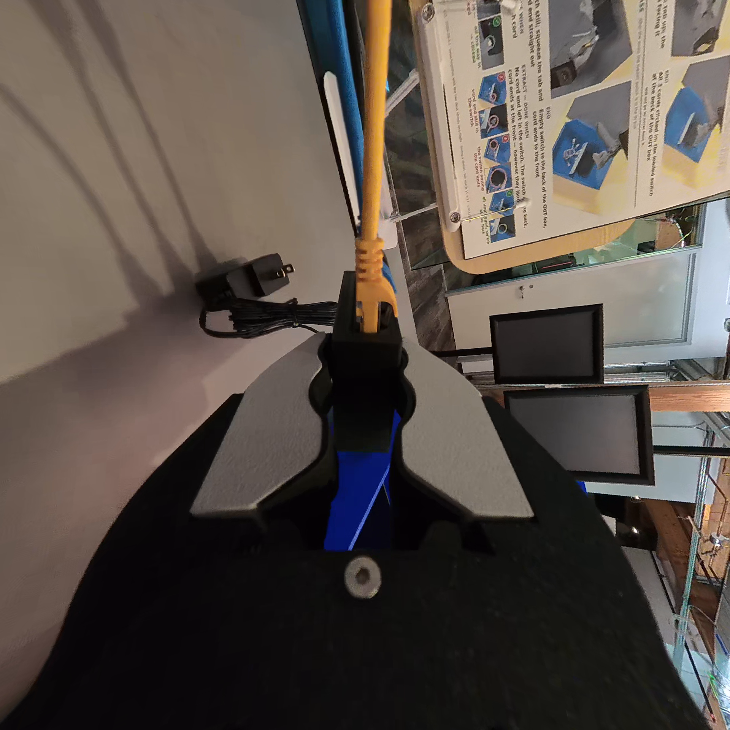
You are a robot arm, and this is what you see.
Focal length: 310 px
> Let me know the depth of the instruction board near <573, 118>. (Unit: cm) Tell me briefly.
34.1 cm from the camera.
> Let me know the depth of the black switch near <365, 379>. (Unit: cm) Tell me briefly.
10.8 cm from the camera.
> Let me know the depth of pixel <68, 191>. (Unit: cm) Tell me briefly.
16.2 cm from the camera.
